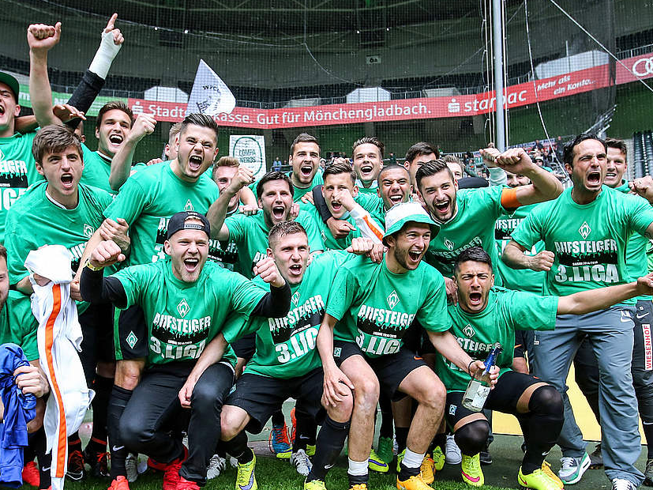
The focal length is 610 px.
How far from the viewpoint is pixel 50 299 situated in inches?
108

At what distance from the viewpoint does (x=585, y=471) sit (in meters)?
4.05

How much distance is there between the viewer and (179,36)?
18.8 metres

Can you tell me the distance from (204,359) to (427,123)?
1790cm

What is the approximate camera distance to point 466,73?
62.5 ft

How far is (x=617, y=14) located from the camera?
19397 millimetres

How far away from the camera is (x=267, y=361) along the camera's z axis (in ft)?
11.4

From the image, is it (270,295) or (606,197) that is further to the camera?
(606,197)

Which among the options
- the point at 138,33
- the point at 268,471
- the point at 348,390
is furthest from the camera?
the point at 138,33

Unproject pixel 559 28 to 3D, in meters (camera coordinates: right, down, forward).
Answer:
(3.25, -3.03, 8.96)

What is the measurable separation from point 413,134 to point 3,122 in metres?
18.0

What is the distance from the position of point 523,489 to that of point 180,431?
6.30ft

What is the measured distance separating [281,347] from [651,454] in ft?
7.58

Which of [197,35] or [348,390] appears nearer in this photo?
[348,390]

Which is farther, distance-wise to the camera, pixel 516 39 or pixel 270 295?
pixel 516 39

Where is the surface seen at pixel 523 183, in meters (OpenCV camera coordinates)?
(1.82, -0.57, 5.87)

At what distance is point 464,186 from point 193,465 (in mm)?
3001

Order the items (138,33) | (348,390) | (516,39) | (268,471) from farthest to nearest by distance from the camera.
(138,33)
(516,39)
(268,471)
(348,390)

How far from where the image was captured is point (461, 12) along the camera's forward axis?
66.1 feet

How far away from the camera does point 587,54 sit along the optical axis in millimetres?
9437

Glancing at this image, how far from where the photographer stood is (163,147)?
775 inches

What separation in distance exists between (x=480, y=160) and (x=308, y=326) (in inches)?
601

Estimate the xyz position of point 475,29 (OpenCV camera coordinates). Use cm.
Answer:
(457, -665, 1950)
